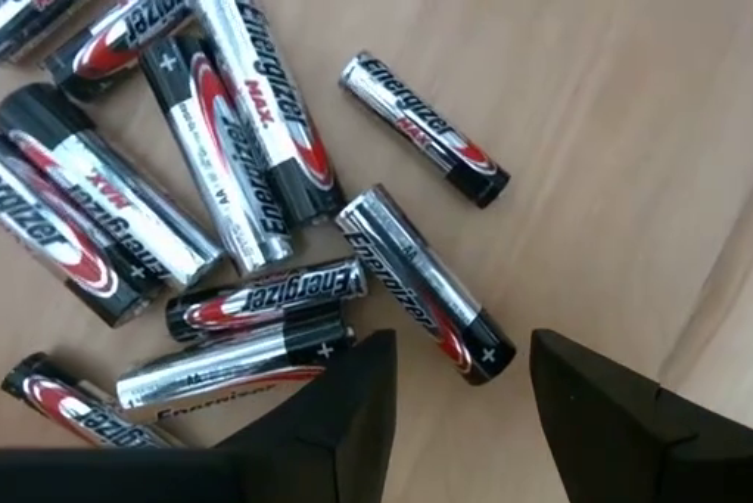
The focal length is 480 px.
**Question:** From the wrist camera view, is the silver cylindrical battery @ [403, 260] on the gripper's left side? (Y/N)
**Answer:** Y

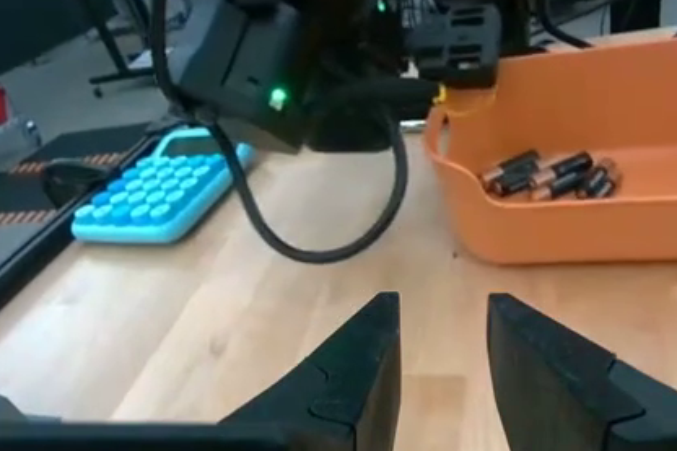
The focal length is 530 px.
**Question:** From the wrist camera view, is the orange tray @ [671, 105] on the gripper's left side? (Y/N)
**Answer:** N

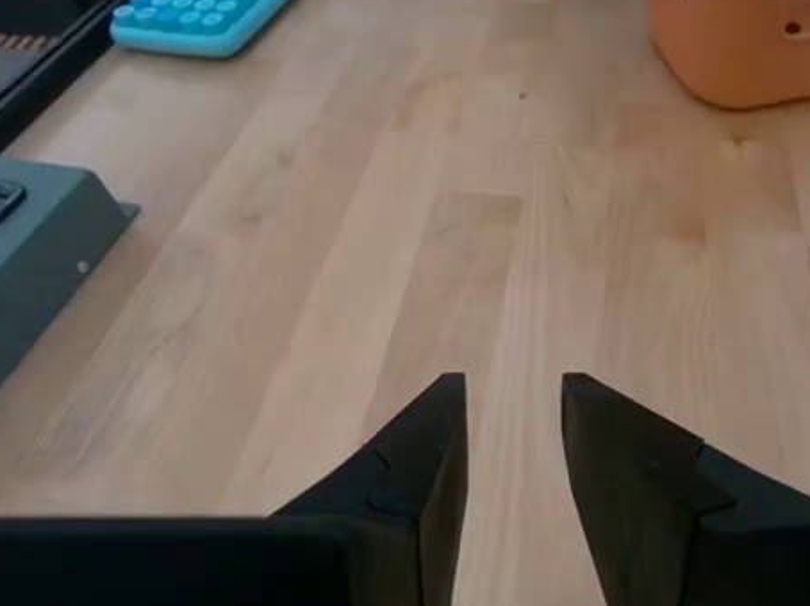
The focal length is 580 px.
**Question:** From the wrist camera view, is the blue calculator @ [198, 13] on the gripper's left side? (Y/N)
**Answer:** Y

